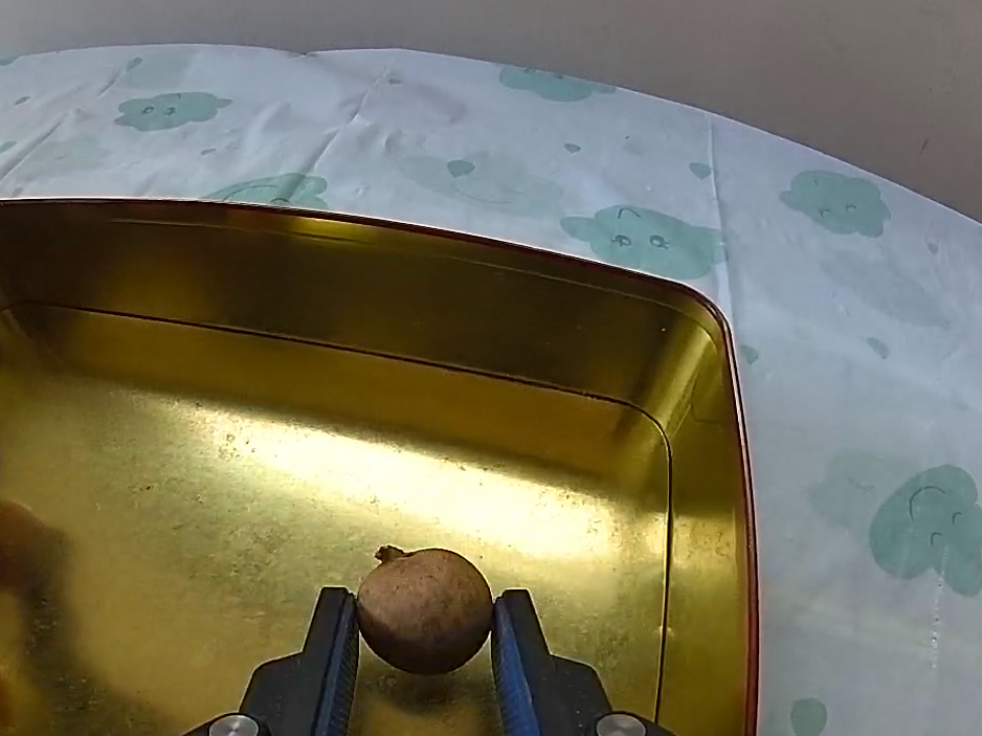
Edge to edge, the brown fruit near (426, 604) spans 24 millimetres.
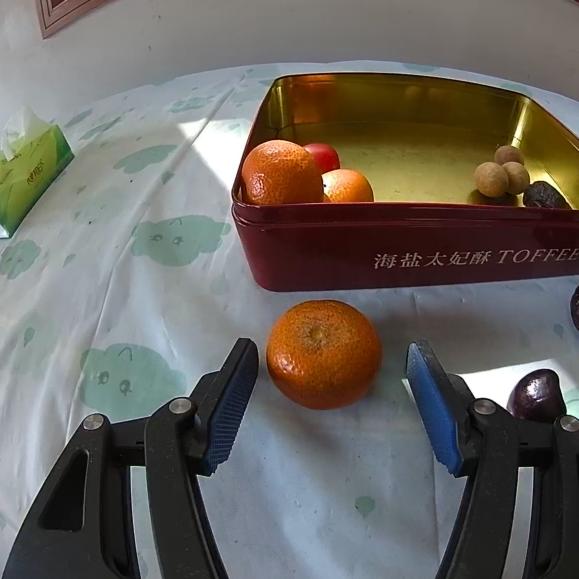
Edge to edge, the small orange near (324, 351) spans 41 millimetres.
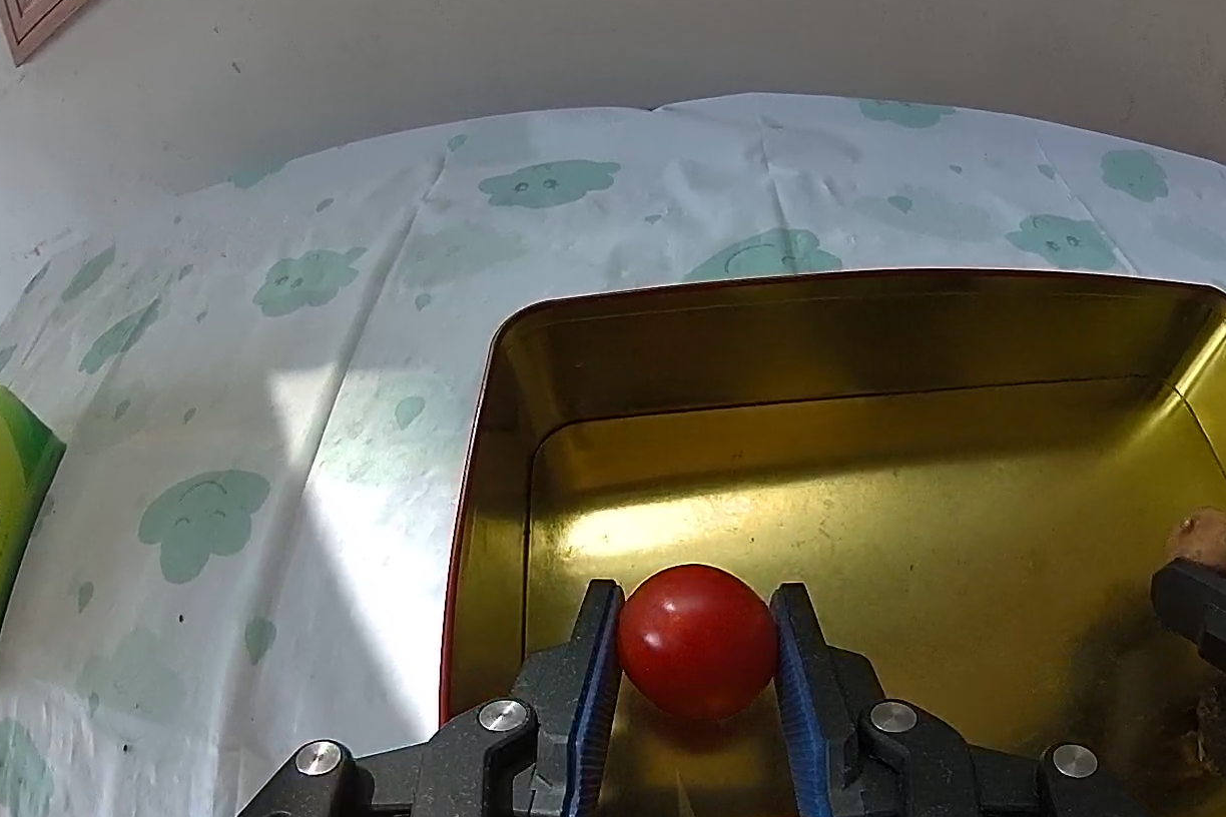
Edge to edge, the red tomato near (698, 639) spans 29 millimetres.
